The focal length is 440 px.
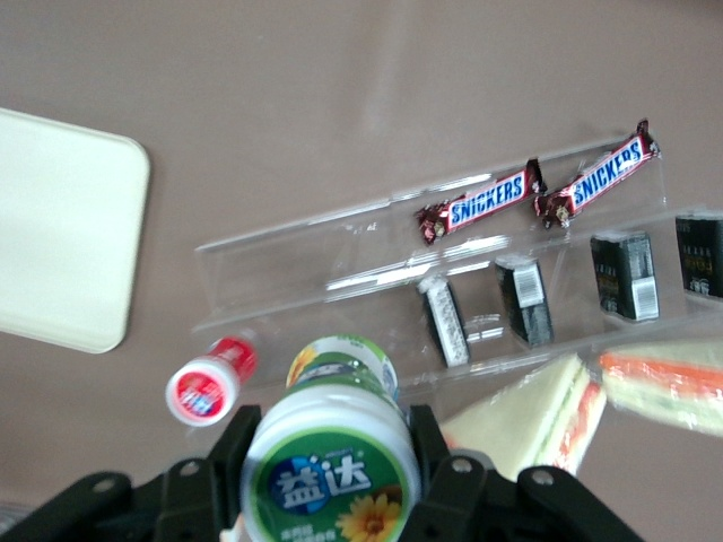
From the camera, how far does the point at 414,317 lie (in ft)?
1.70

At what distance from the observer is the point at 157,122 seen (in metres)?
0.51

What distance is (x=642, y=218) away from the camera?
0.48 m

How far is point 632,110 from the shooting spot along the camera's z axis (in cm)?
47.8

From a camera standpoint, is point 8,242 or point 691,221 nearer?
point 691,221

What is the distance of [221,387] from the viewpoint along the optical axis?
367mm

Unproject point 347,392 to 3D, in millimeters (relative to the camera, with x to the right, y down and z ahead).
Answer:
(-6, 37, 132)

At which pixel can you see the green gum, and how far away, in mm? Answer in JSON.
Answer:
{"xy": [330, 482], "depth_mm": 122}

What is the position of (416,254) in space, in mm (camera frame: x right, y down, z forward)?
(58, -20, 509)

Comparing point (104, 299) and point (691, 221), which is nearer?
point (691, 221)

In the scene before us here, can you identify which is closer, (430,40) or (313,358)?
(313,358)

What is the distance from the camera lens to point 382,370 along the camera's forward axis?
0.618ft

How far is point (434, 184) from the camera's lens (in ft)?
1.64

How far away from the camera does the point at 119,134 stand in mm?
510

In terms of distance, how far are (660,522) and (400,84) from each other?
621mm

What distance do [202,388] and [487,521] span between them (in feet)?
1.05

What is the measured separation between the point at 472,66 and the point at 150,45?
1.206 ft

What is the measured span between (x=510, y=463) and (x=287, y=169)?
378 mm
